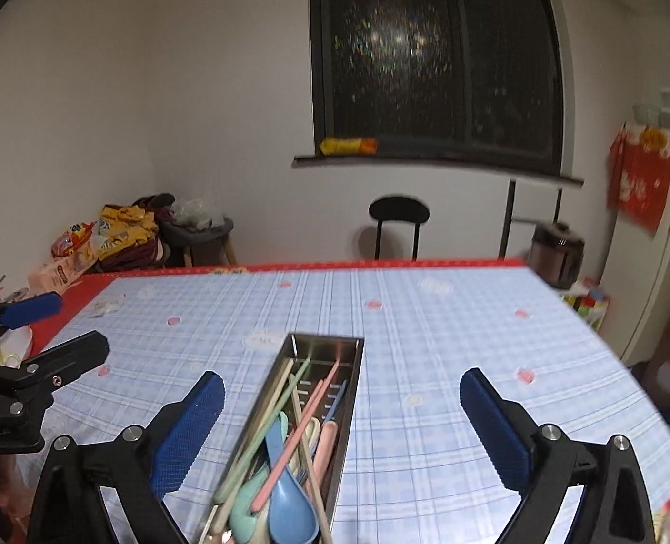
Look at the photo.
For this image, is point x=311, y=195 less than 290 centimetres away from the camera?
Yes.

nearer the camera? point x=279, y=84 or point x=438, y=457
Point x=438, y=457.

Point x=418, y=378 and point x=315, y=234: which of them is farther from the lens?
Point x=315, y=234.

Is point x=276, y=293 less than 110 centimetres out from the lens?
Yes.

depth of point x=477, y=117
Round it.
Around 123 centimetres.

